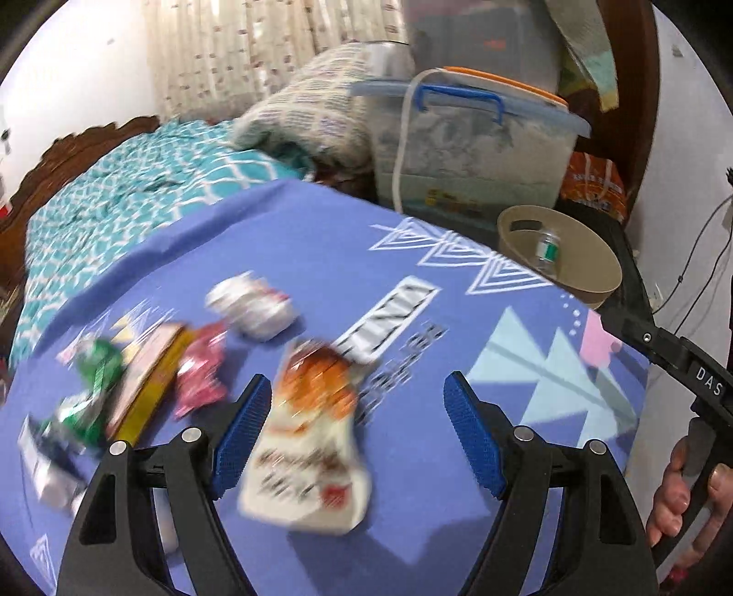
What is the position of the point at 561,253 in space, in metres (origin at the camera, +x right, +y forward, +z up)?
(0.371, 0.413, 0.100)

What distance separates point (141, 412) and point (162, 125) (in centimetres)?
241.4

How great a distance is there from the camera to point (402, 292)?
0.257 m

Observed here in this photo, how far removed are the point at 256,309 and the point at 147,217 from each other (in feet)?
2.236

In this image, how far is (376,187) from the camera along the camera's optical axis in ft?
2.182

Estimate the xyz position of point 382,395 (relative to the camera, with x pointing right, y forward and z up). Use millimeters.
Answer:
(15, 187, -60)

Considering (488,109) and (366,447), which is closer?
(366,447)

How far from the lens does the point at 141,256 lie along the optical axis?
34.9cm

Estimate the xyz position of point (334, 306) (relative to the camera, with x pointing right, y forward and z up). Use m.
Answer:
(-0.023, 0.254, 0.002)

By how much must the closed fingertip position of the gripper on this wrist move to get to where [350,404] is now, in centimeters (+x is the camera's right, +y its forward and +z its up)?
(-0.5, 3.3, -2.4)

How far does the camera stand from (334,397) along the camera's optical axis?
0.167 meters

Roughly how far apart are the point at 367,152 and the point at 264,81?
114.0cm

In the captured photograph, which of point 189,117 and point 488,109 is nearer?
point 488,109

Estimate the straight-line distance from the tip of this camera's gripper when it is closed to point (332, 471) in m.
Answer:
0.062

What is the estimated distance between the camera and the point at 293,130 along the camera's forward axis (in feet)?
1.700

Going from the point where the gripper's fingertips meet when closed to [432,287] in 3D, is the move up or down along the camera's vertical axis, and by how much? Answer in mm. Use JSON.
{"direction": "up", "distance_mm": 54}

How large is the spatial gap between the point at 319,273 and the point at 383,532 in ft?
0.797

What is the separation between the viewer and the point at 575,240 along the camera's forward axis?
37.9 centimetres

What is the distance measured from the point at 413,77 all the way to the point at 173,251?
0.538 meters

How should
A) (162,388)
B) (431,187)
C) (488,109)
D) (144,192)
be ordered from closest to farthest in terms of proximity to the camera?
(162,388)
(488,109)
(431,187)
(144,192)

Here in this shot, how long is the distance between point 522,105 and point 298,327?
0.470 metres

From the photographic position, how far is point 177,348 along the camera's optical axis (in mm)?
197

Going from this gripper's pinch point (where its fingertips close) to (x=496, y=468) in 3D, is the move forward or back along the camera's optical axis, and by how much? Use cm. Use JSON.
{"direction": "back", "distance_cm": 6.7}

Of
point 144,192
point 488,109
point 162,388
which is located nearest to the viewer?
point 162,388

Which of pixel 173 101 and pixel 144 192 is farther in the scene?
pixel 173 101

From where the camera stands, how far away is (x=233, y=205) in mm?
423

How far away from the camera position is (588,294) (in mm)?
258
